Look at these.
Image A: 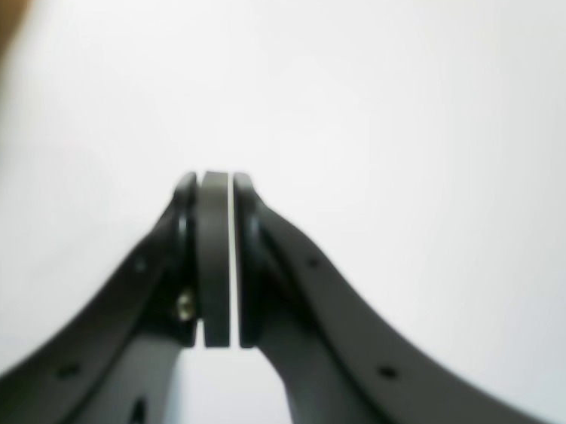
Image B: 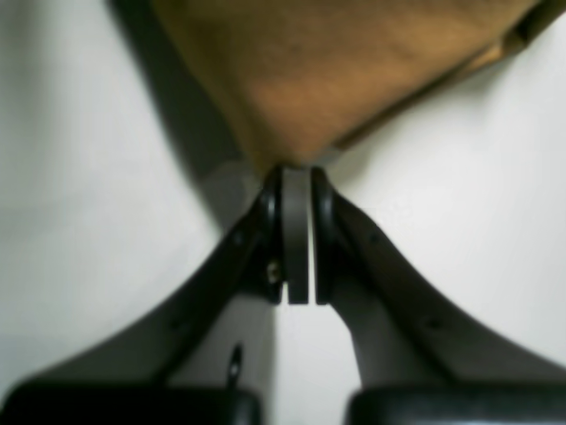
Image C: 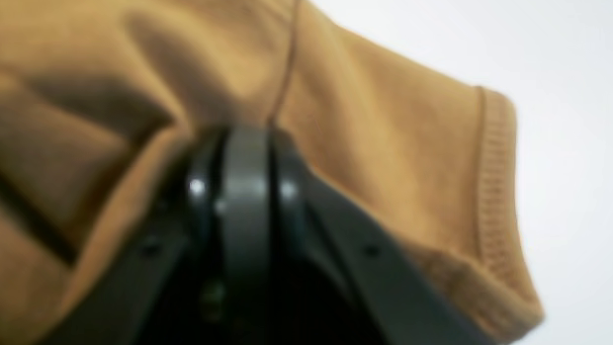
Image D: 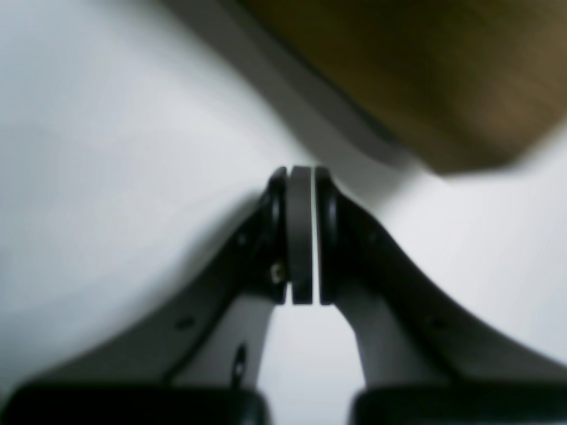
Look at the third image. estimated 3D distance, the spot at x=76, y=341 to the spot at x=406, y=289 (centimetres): 4.4
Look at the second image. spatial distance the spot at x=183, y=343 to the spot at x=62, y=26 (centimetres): 14.0
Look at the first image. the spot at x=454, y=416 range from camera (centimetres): 5.3
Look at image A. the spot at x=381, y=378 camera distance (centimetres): 5.8
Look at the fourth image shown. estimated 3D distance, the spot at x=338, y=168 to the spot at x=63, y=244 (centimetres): 11.1
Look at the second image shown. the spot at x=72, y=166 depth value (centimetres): 13.6
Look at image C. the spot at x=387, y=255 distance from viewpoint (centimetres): 8.4
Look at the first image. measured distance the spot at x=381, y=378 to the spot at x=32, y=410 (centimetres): 4.6
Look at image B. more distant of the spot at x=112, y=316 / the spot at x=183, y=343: spot at x=112, y=316
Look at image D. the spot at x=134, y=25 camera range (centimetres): 11.5
